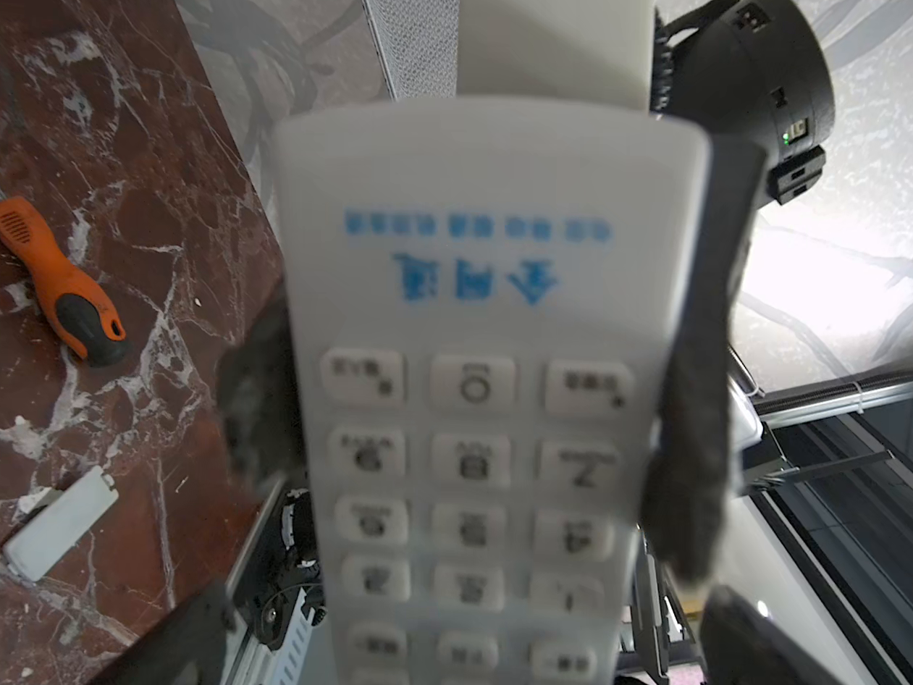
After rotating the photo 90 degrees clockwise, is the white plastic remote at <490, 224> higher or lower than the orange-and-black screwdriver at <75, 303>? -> lower
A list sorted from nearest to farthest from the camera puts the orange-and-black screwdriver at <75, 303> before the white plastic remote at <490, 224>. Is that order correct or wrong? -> wrong
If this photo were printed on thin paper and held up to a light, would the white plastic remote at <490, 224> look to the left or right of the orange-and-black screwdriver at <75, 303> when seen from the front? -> right
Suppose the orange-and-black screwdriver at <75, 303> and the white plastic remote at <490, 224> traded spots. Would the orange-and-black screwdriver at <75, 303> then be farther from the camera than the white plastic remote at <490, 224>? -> no
